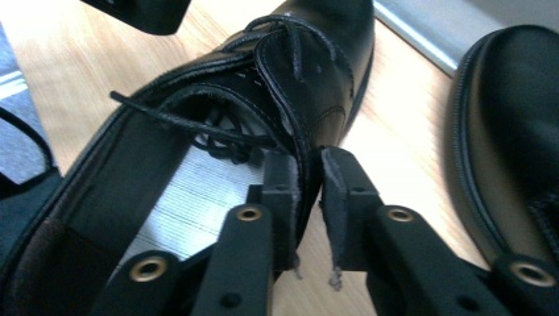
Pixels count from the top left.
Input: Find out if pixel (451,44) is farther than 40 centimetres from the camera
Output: no
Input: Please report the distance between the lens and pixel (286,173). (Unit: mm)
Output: 85 millimetres
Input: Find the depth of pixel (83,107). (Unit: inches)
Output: 8 inches
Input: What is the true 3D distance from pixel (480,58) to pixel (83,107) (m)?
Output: 0.28 metres
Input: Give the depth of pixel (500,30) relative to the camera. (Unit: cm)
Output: 19 centimetres
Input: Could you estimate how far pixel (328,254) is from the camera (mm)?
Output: 167 millimetres
